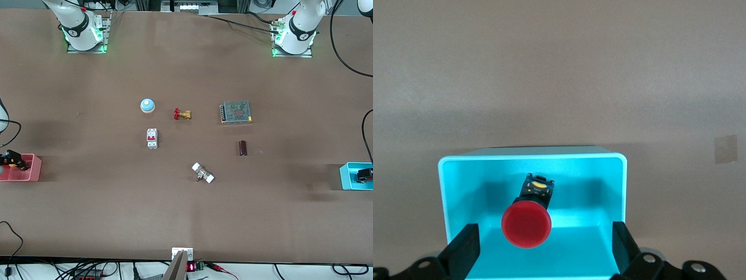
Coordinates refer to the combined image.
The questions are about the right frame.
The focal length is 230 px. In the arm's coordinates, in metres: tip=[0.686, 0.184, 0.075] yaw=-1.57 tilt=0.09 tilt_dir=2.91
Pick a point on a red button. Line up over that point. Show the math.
Red button: pixel (525, 224)
Spot straight below the gripper: (547, 223)
Offset right in the image ≈ -0.017 m
Offset up in the image ≈ 0.000 m
Image right, in the arm's axes = (cos(yaw), sin(yaw)) = (cos(-1.57), sin(-1.57)) = (0.001, -1.000)
Image up, in the arm's axes = (-sin(yaw), cos(yaw)) = (1.000, 0.001)
Move = offset right × image right + offset up × image up = -0.017 × (0.001, -1.000) + 0.000 × (1.000, 0.001) = (0.000, 0.017) m
Target = tip + move = (0.686, 0.184) + (0.000, 0.017) = (0.686, 0.201) m
Distance to move = √(0.000² + 0.017²) = 0.017 m
Lined up before the move (within 0.02 m)? 0.017 < 0.02, so yes
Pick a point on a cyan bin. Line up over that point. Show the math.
Cyan bin: pixel (532, 156)
Spot straight below the gripper: (547, 223)
Offset right in the image ≈ -0.011 m
Offset up in the image ≈ 0.049 m
Image right, in the arm's axes = (cos(yaw), sin(yaw)) = (cos(-1.57), sin(-1.57)) = (0.001, -1.000)
Image up, in the arm's axes = (-sin(yaw), cos(yaw)) = (1.000, 0.001)
Move = offset right × image right + offset up × image up = -0.011 × (0.001, -1.000) + 0.049 × (1.000, 0.001) = (0.049, 0.011) m
Target = tip + move = (0.686, 0.184) + (0.049, 0.011) = (0.735, 0.195) m
Distance to move = √(0.049² + 0.011²) = 0.050 m
Lined up before the move (within 0.02 m)? 0.050 ≥ 0.02, so no
